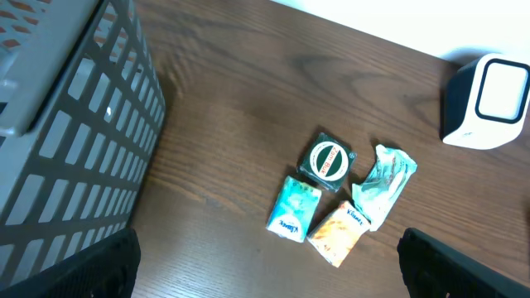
width (the mint packet near (299, 197)): 5.0 centimetres
depth of the soft green-and-white packet near (374, 194): 36.2 centimetres
the grey basket distance to camera: 16.2 centimetres
the mint packet near (299, 197) z-depth: 35.7 centimetres
the mint packet near (299, 197) length estimate: 7.5 centimetres
